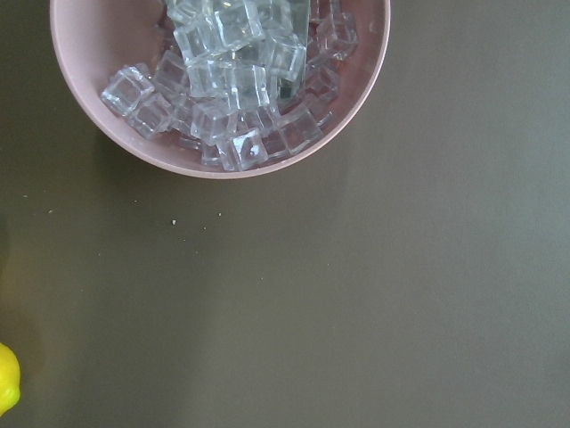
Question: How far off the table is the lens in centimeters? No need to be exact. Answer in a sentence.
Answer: The camera is at 33cm.

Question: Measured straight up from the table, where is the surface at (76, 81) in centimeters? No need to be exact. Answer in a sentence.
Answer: It's 9cm up.

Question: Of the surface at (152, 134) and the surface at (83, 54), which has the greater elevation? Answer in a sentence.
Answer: The surface at (83, 54) is higher.

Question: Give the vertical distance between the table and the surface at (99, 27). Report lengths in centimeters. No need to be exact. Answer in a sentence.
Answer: Its height is 6cm.

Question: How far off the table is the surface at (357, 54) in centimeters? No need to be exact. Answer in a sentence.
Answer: It's 5cm up.

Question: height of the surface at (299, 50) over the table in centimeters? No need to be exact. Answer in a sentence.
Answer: It's 9cm up.

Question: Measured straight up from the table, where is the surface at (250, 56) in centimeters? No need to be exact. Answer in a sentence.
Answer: It's 8cm up.

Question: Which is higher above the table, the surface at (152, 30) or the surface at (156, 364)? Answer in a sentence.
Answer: The surface at (152, 30) is higher.

